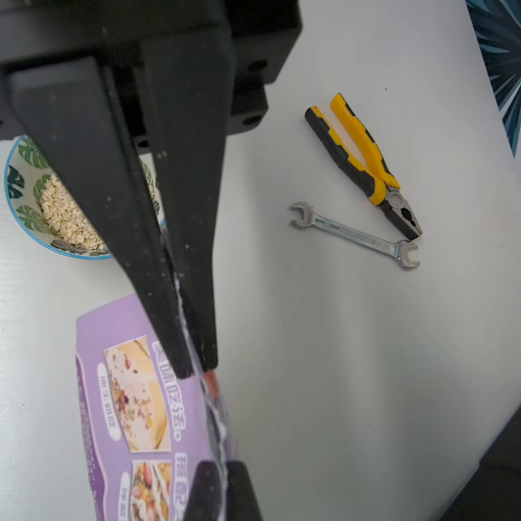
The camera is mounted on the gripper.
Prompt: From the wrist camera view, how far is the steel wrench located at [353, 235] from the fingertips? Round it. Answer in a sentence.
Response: The gap from the gripper tips to the steel wrench located at [353, 235] is around 31 cm.

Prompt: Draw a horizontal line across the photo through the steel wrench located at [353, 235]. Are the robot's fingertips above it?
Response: No.

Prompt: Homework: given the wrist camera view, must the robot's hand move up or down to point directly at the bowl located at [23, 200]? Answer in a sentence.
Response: For pointing at the bowl located at [23, 200], the required shift in the wrist image is up.

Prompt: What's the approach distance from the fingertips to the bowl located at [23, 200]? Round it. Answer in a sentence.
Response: The remaining forward travel before the fingers are even with the bowl located at [23, 200] is 19 cm.

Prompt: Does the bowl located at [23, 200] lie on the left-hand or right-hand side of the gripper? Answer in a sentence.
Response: Relative to the gripper, the bowl located at [23, 200] is on the left.

